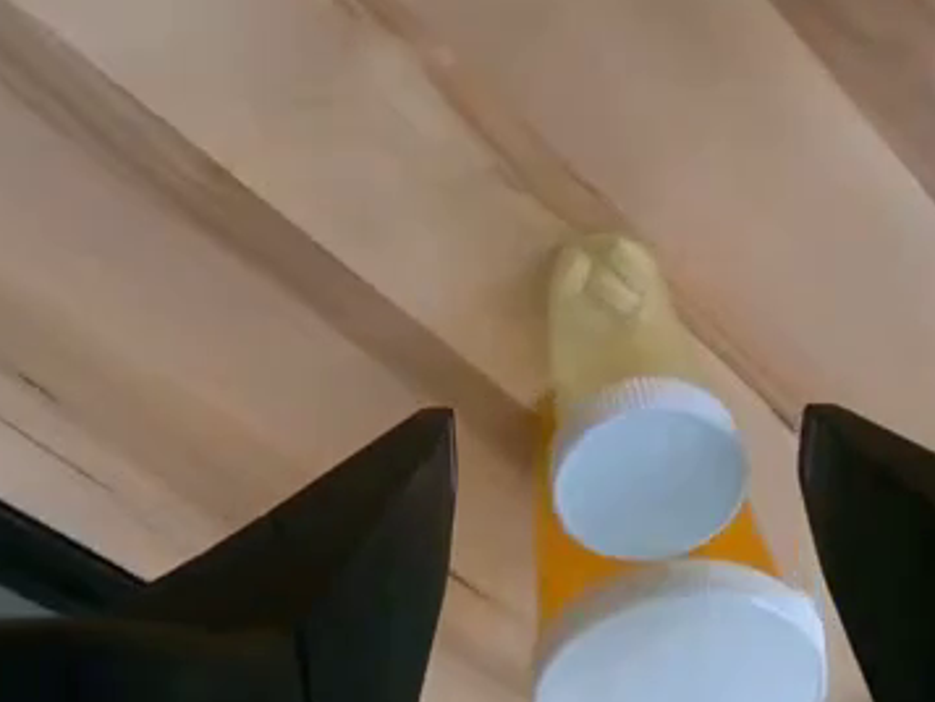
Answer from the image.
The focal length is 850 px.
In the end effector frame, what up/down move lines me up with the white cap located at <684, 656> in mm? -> down by 32 mm
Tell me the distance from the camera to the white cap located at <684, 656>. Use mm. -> around 116 mm
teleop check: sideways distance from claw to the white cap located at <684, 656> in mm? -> right by 7 mm
